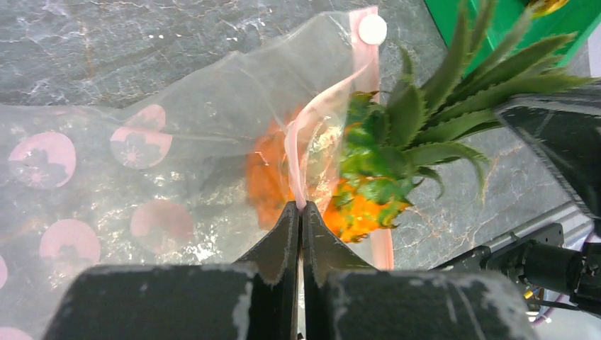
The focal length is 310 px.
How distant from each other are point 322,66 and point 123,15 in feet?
0.559

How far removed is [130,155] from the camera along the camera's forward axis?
236 millimetres

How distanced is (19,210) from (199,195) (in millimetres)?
118

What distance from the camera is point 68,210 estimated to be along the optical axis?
0.220m

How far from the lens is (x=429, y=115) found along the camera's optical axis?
154 mm

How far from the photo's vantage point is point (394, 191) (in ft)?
0.534

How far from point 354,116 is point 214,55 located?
15.8 centimetres

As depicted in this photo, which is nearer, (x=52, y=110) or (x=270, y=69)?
(x=52, y=110)

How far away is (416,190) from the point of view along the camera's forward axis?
36.7cm

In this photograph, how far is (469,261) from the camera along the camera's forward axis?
0.410 meters

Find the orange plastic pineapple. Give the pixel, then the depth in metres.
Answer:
(375, 177), 0.160 metres

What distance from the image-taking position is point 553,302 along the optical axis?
0.463 metres

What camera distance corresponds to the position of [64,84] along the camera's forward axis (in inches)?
8.56

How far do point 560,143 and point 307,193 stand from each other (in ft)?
0.369

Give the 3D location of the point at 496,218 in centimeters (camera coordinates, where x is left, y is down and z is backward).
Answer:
(-27.4, 6.8, -43.6)

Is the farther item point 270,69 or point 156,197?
point 270,69

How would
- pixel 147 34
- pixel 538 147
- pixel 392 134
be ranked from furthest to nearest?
pixel 147 34
pixel 392 134
pixel 538 147

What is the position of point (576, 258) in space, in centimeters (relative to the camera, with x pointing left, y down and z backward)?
(-35.6, 11.4, -39.8)
